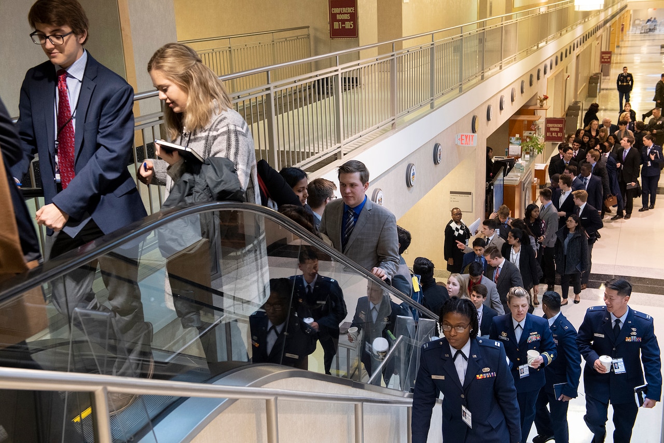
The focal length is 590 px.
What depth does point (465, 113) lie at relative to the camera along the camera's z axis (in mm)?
12234

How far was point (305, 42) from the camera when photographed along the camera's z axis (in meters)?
12.6

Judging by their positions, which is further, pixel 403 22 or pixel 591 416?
pixel 403 22

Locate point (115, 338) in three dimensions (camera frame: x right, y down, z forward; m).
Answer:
(-0.64, 0.34, 1.73)

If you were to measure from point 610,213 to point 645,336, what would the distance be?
1044cm

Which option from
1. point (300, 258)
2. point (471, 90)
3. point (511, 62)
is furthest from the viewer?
point (511, 62)

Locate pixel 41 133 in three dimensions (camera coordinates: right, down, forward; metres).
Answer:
(-1.24, -0.37, 2.51)

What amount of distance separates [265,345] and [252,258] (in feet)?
1.26

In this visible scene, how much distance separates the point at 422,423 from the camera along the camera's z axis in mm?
3740

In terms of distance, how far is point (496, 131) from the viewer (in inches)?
874

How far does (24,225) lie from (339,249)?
274cm

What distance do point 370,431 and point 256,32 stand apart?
10.2 meters

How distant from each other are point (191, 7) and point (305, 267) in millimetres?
12596

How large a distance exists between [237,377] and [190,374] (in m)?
0.28

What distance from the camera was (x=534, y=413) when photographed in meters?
5.51

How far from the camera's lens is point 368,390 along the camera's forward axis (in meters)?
3.70

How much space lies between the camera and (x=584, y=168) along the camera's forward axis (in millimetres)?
11406

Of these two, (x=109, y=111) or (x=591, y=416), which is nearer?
(x=109, y=111)

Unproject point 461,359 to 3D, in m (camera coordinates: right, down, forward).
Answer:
(0.81, 0.86, 3.67)

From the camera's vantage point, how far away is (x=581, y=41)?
103 feet

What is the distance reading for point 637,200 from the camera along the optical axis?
1608 cm

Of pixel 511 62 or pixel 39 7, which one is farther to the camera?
pixel 511 62

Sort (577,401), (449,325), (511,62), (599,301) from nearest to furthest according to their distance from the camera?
(449,325)
(577,401)
(599,301)
(511,62)
